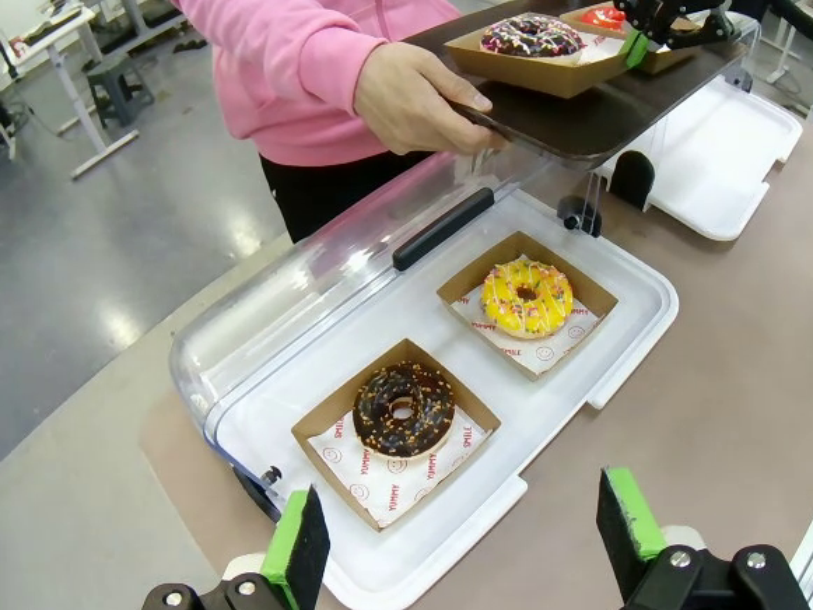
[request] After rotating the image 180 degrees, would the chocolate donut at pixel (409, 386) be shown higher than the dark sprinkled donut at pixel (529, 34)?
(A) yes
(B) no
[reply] A
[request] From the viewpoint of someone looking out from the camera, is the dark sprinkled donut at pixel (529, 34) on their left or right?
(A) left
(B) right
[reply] B
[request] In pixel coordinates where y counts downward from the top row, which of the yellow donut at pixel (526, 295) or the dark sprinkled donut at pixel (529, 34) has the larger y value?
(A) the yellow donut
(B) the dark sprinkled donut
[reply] A
